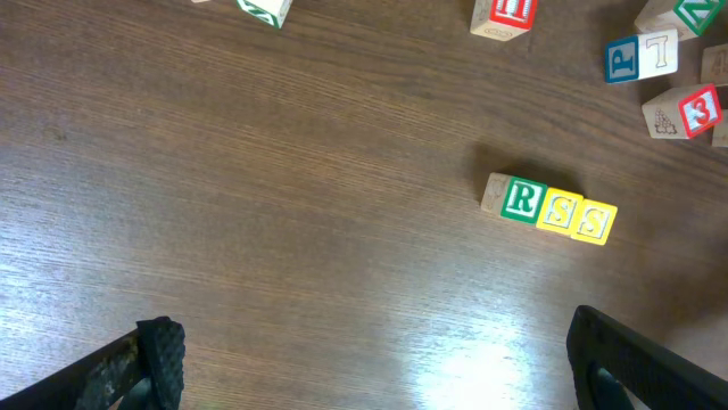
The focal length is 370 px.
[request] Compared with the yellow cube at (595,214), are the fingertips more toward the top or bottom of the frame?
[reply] The fingertips are nearer the bottom of the frame than the yellow cube at (595,214).
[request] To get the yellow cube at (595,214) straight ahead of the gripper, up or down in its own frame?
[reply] Move down.
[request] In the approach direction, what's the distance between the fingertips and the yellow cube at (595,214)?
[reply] Roughly 169 millimetres ahead of the tips.
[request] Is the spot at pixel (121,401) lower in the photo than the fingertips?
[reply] Yes.
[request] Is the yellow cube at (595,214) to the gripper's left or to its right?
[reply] Should be right.
